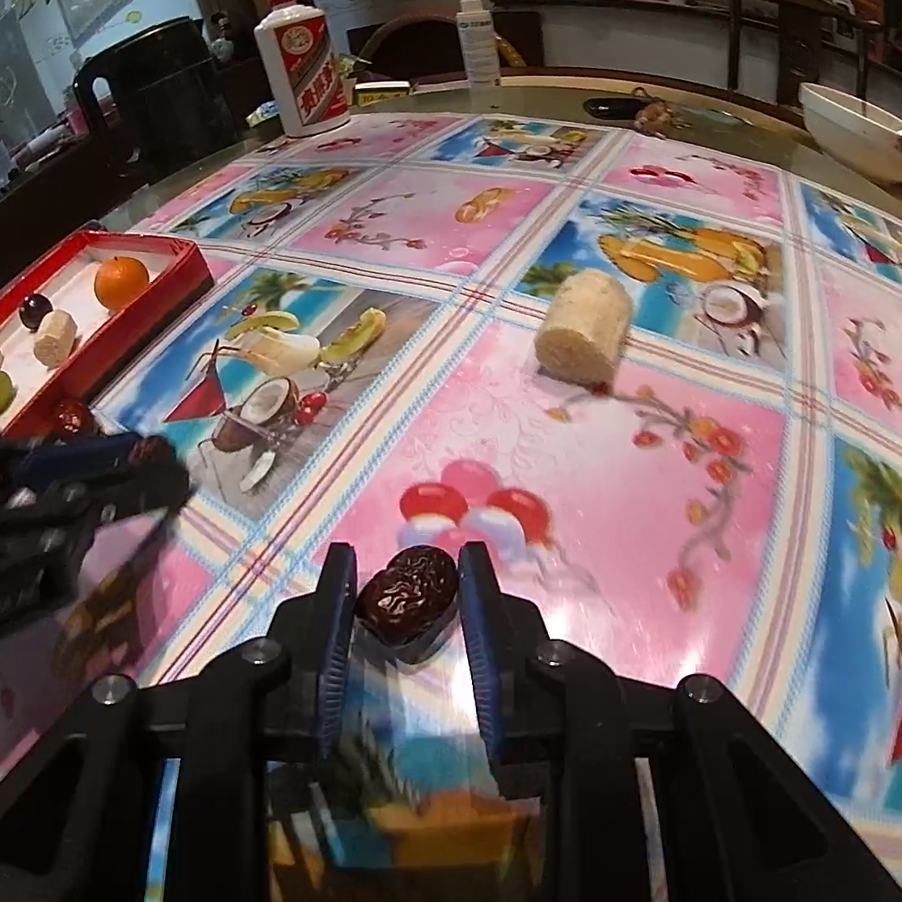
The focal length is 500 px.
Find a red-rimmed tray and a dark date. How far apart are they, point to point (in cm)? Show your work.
Red-rimmed tray: at (110, 340), depth ~ 21.9 cm
Dark date: at (415, 588), depth ~ 11.2 cm
Difference across the image ~ 17.4 cm
Depth difference = 21.9 - 11.2 = 10.7 cm
Total distance = sqrt(difference across the image**2 + depth difference**2) = sqrt(17.4**2 + 10.7**2) = 20.4 cm
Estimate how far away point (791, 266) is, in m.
0.197
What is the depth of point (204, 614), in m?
0.141
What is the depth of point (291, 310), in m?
0.236
